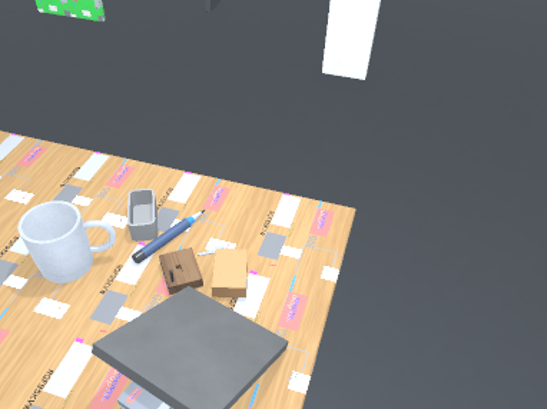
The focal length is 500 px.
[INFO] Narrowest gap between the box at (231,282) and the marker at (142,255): 7 cm
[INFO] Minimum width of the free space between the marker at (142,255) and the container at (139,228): 1 cm
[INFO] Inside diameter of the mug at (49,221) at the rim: 7 cm
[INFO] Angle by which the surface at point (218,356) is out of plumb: 66°
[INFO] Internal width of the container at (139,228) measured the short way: 3 cm
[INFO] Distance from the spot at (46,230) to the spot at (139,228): 13 cm
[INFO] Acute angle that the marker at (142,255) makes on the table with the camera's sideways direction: 50°
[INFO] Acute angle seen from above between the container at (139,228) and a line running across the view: 80°
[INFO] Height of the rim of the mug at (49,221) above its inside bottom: 9 cm
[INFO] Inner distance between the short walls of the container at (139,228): 8 cm
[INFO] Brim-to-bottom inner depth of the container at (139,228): 3 cm
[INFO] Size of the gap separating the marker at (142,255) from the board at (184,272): 2 cm
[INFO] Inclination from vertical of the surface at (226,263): 90°
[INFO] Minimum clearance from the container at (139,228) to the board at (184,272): 5 cm
